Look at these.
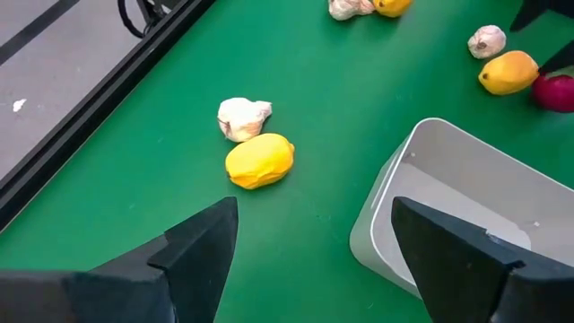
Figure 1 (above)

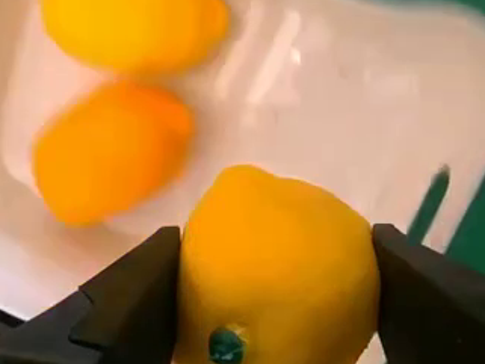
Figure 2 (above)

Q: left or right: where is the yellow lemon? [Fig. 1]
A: right
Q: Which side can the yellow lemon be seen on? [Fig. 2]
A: left
